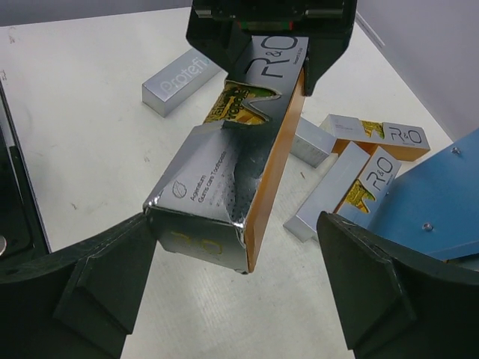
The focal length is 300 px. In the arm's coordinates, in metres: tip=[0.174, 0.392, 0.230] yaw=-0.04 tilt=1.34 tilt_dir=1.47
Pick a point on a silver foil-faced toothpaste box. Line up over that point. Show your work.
Silver foil-faced toothpaste box: at (208, 206)
Spot straight below the gripper: (232, 215)
Offset right in the picture: about -0.017 m
Offset up in the picture: about -0.007 m (as if seen from straight overhead; perspective puts the point's pixel above the landing spot)
Picture right, in the arm's axes = (cos(yaw), sin(yaw)) = (cos(-0.04), sin(-0.04)) = (0.999, -0.040)
Picture up, in the arm's axes = (-sin(yaw), cos(yaw)) = (0.040, 0.999)
Move = offset right * picture right + offset up * picture up = -0.017 * (0.999, -0.040) + (-0.007) * (0.040, 0.999) = (-0.017, -0.006) m
Target = tip + move = (0.174, 0.392) + (-0.017, -0.006) = (0.157, 0.386) m
Distance to move = sqrt((-0.017)^2 + (-0.006)^2) = 0.018 m
Lined up already (within 0.02 m)? 0.018 < 0.02, so yes
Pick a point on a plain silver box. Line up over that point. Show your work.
Plain silver box: at (326, 196)
Spot straight below the gripper: (232, 215)
Offset right in the picture: about 0.175 m
Offset up in the picture: about 0.106 m
Picture right, in the arm's axes = (cos(yaw), sin(yaw)) = (cos(-0.04), sin(-0.04)) = (0.999, -0.040)
Picture up, in the arm's axes = (-sin(yaw), cos(yaw)) = (0.040, 0.999)
Move = offset right * picture right + offset up * picture up = 0.175 * (0.999, -0.040) + 0.106 * (0.040, 0.999) = (0.179, 0.099) m
Target = tip + move = (0.174, 0.392) + (0.179, 0.099) = (0.353, 0.491) m
Distance to move = sqrt(0.179^2 + 0.099^2) = 0.205 m
Lined up already (within 0.02 m)? 0.205 >= 0.02, so no
